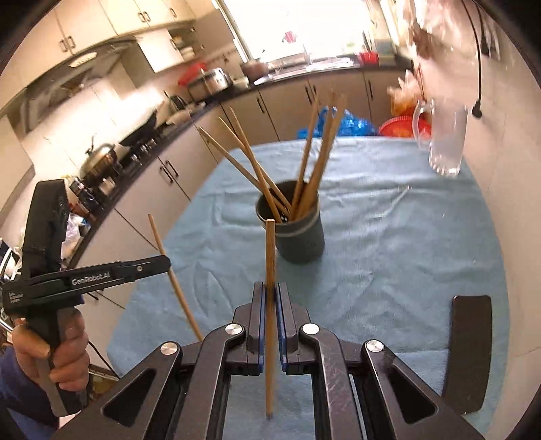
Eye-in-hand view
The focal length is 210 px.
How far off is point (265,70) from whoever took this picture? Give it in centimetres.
The camera is 138.9 cm from point (265,70).
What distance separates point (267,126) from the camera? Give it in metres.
1.466 m, roughly.
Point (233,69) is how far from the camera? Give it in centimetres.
The depth is 152.3 cm.
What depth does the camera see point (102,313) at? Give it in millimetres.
731 mm or so.
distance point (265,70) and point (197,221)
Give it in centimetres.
That's roughly 166.7 cm.
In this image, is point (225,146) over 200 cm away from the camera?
no
